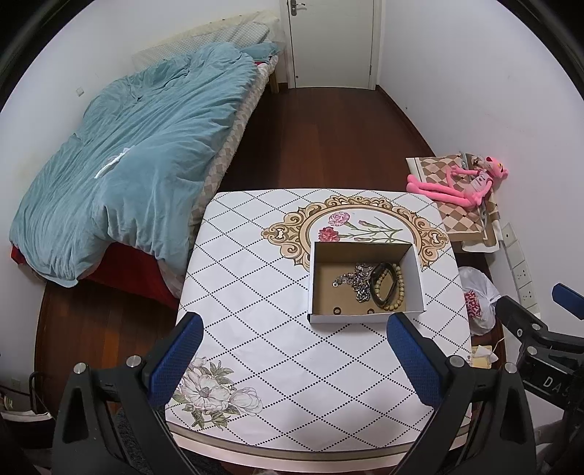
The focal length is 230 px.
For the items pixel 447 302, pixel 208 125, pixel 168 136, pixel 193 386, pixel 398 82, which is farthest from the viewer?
pixel 398 82

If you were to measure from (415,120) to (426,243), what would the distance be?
1.395m

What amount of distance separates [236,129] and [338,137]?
0.878 metres

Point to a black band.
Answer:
(380, 283)

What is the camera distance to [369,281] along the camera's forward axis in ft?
1.215

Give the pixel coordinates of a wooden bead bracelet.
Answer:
[400,289]

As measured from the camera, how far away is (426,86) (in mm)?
973

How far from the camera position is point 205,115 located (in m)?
0.553

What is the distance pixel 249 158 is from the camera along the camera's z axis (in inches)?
50.92

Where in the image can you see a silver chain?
(360, 281)

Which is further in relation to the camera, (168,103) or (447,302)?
(168,103)

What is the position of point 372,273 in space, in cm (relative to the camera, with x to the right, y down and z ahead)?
(13.2, 4.2, 36.1)

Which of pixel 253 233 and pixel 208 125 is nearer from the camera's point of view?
pixel 253 233

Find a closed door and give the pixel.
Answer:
[330,40]

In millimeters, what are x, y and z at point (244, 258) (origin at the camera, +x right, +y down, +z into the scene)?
(-96, 19, 428)

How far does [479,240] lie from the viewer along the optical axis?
0.653 m

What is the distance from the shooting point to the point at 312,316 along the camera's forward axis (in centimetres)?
30.3

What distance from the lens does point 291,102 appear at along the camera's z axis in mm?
1712

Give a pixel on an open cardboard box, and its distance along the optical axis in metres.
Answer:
(365,318), 0.307 metres

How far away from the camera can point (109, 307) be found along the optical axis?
859mm

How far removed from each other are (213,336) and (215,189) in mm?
409

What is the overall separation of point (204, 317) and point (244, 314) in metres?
0.076

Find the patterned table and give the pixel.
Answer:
[256,300]
